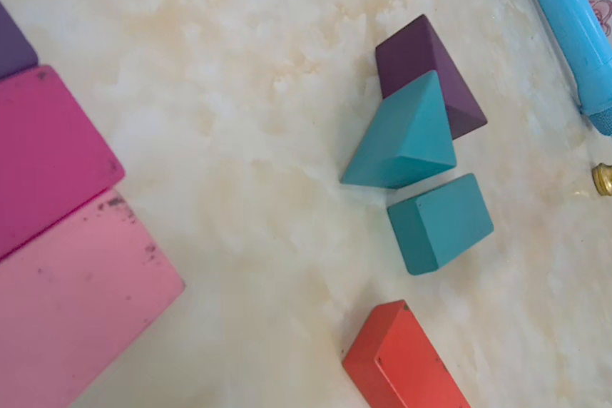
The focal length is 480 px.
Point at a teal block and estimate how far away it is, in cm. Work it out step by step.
Pixel: (442, 220)
Endpoints: (428, 191), (454, 257)
Apparent span = sqrt((454 - 428)^2 + (257 - 191)^2) = 71 px
True span: about 2.9 cm
Depth = focal length * true span / apparent span = 480 * 2.9 / 71 = 19.6 cm
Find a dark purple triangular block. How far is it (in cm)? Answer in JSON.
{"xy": [414, 54], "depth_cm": 21.3}
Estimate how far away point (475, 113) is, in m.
0.220
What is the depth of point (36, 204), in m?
0.098
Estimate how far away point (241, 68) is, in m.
0.167
